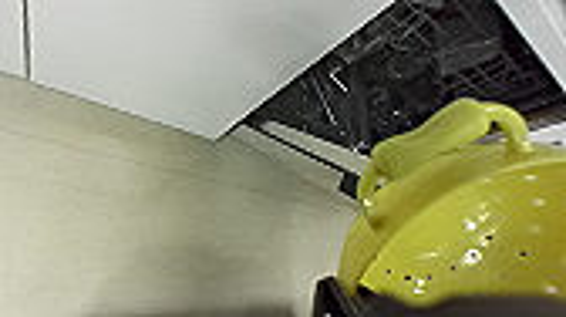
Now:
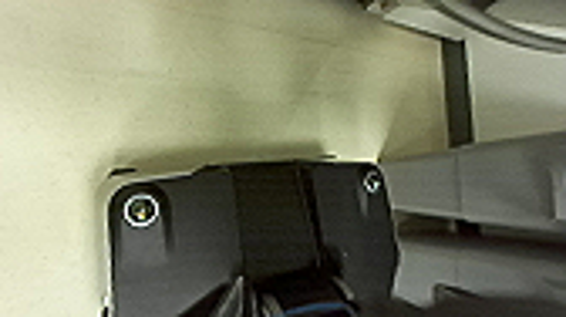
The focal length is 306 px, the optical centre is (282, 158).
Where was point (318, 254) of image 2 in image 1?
out of view
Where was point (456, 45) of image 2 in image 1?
hidden
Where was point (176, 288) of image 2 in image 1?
out of view
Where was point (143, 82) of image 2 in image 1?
[127, 246]
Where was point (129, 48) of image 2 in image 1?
[122, 211]
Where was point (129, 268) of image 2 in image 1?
out of view
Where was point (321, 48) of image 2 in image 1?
[301, 213]
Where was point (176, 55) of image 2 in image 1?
[167, 218]
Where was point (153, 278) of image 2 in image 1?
out of view
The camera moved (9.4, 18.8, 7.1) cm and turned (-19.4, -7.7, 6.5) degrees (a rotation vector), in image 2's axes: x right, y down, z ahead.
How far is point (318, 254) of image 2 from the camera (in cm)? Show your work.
Same point in image 1: out of view, so can't triangulate
Estimated depth: about 68.7 cm
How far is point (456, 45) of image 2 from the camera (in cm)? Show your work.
Same point in image 1: hidden, so can't triangulate
Estimated depth: about 141.1 cm
